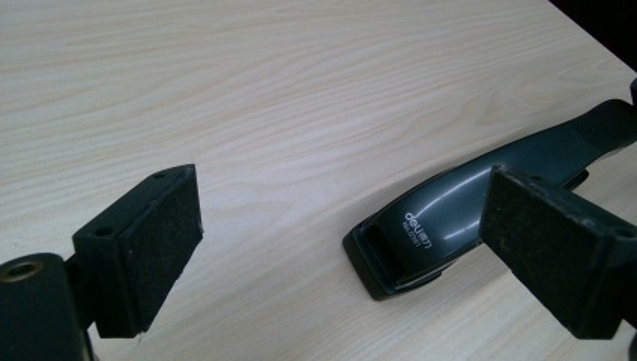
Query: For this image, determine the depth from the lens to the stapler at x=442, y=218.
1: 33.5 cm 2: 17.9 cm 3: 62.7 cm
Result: 2: 17.9 cm
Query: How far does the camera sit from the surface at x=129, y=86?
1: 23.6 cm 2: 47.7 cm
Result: 1: 23.6 cm
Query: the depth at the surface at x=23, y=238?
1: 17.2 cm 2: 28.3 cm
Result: 1: 17.2 cm
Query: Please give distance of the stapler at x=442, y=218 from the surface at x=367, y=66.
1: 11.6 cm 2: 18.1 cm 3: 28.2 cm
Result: 2: 18.1 cm
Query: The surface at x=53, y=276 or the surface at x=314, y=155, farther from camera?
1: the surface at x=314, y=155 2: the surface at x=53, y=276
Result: 1: the surface at x=314, y=155
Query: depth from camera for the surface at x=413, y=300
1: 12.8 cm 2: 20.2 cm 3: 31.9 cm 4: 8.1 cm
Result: 2: 20.2 cm
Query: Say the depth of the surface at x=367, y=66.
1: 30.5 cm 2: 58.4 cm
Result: 1: 30.5 cm
